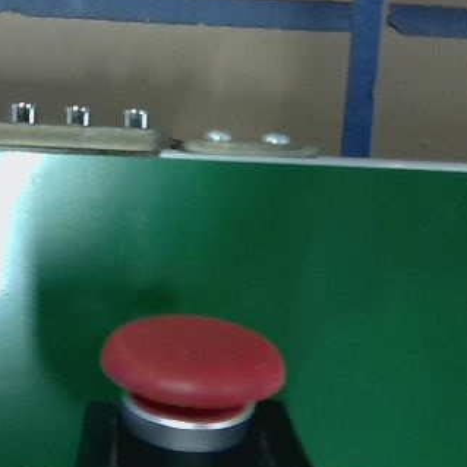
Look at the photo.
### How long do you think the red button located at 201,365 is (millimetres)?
40mm

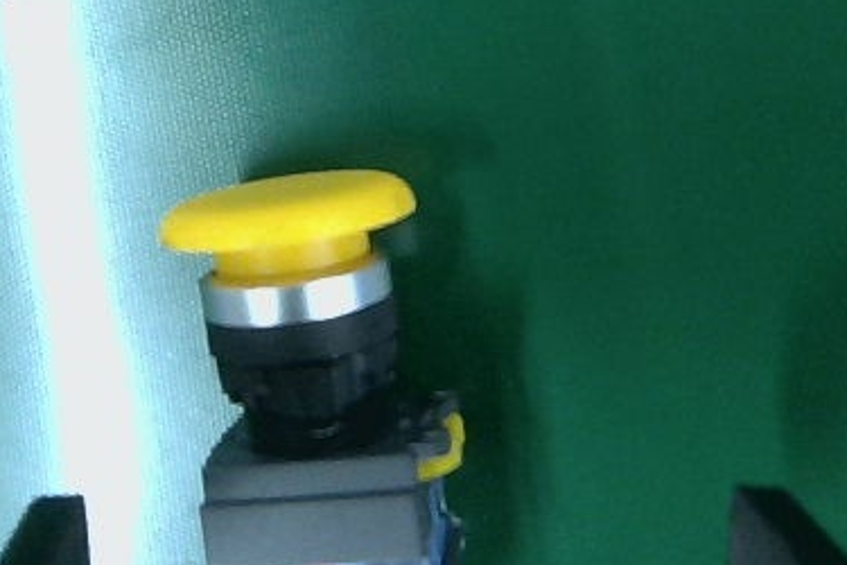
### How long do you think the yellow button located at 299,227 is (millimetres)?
38mm

